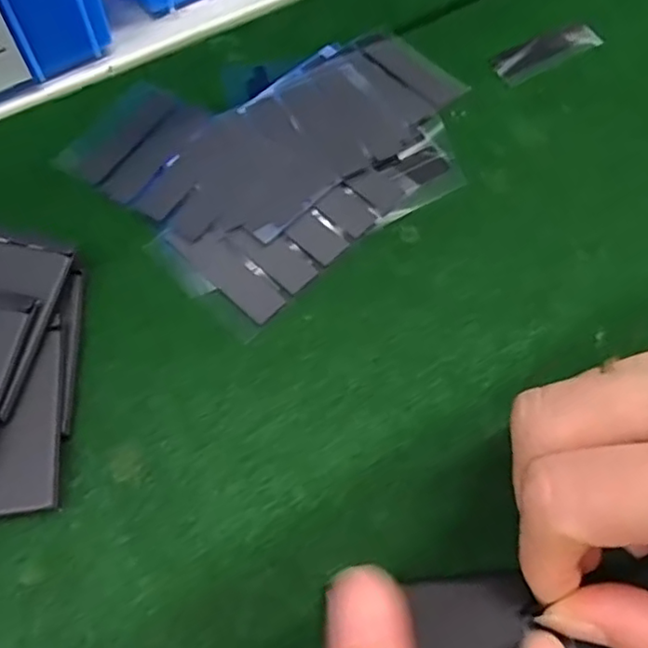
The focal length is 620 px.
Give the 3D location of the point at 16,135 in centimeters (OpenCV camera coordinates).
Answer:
(-11.5, -7.1, 23.2)

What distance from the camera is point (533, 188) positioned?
0.226 metres

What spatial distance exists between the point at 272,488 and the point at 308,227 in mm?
88

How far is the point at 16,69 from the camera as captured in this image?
225mm

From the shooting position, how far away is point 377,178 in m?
0.223

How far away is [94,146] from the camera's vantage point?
0.746 ft

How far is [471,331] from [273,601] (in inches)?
3.91

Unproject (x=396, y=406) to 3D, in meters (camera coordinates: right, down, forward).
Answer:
(0.022, 0.025, 0.188)

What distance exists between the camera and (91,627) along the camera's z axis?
161 mm

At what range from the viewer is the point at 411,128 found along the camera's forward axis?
0.234 metres

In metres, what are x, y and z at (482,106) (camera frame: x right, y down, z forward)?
(0.062, -0.085, 0.243)

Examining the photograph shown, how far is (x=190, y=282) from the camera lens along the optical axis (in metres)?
0.204

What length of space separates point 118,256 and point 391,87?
12.3cm

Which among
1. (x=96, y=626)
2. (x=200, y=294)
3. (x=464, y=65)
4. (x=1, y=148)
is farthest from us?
(x=464, y=65)

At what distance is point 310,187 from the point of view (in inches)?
8.58

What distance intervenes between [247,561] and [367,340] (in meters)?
0.075

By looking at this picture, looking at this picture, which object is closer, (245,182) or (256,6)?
(245,182)

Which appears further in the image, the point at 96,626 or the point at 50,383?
the point at 50,383

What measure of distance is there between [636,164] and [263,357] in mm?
157

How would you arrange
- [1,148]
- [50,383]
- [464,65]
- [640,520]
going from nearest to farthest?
[640,520] → [50,383] → [1,148] → [464,65]

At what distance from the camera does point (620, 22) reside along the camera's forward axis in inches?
10.69

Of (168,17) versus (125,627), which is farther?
(168,17)
